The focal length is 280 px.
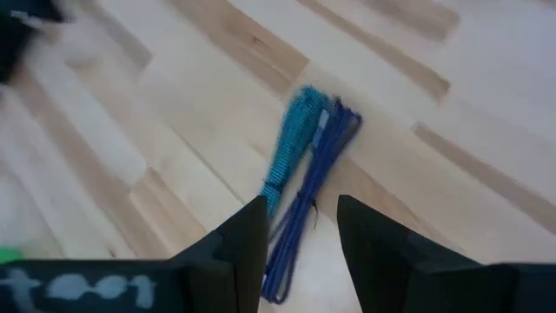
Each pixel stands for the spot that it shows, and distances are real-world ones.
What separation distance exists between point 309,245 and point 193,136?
150 mm

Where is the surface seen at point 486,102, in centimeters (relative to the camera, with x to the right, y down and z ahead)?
(14.5, -4.0, 19.5)

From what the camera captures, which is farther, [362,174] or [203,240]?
[362,174]

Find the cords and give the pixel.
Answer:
[314, 174]

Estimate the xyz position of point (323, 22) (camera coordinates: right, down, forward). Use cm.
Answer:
(3.8, -11.8, 24.1)

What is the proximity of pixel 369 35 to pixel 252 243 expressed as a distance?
0.698 ft

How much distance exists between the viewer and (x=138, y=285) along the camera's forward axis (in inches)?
1.39

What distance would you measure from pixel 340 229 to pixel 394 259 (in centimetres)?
3.6

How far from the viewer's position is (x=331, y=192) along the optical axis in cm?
22.6

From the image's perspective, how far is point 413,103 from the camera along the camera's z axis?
21.1cm

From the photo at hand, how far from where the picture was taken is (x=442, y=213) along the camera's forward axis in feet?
0.651

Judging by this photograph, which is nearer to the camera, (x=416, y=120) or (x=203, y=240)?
(x=203, y=240)

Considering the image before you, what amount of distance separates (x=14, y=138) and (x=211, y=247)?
46.3 centimetres

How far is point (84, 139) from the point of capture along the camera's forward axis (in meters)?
0.328

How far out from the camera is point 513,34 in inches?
7.61

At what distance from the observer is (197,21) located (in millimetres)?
287

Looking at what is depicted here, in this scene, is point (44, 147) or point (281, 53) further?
point (44, 147)

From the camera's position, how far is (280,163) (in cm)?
22.9
